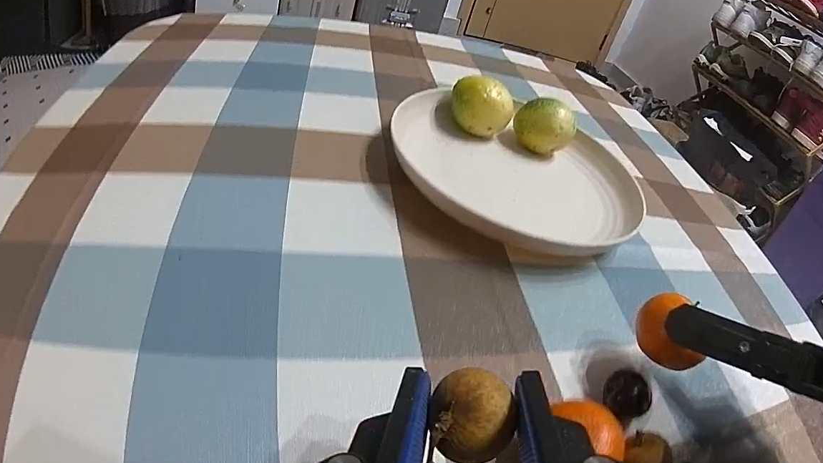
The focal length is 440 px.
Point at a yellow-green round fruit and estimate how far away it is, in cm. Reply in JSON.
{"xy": [482, 101], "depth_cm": 32.7}
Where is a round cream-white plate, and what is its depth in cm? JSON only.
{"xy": [574, 202], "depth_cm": 33.2}
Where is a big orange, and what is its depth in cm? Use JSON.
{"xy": [653, 340], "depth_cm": 20.3}
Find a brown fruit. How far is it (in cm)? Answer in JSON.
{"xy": [474, 406], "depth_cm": 11.0}
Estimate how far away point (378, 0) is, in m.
1.457
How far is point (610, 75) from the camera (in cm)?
240.8
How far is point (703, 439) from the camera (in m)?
0.211
